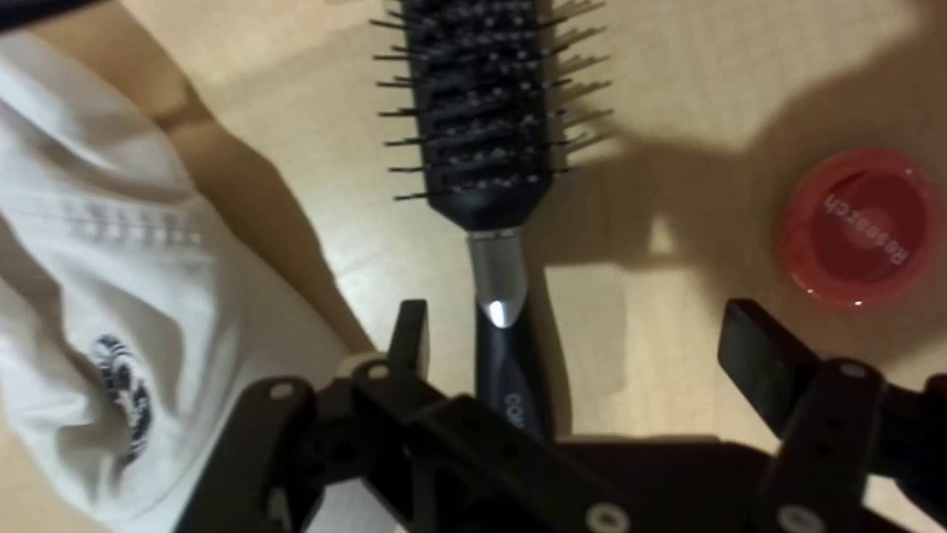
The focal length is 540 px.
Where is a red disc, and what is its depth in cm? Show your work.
Pixel: (858, 226)
Edge pixels: (816, 297), (906, 158)
Span in the image = sqrt((906 - 816)**2 + (297 - 158)**2) = 166 px
True span ~ 5.3 cm
Distance = focal length * true span / span in the image = 540 * 5.3 / 166 = 17.2 cm
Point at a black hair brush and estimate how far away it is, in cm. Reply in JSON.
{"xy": [484, 126], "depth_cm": 17.1}
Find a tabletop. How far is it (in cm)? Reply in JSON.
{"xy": [310, 133], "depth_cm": 20.0}
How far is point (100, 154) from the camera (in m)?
0.171
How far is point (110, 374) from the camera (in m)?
0.195
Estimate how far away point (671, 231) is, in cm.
19.6
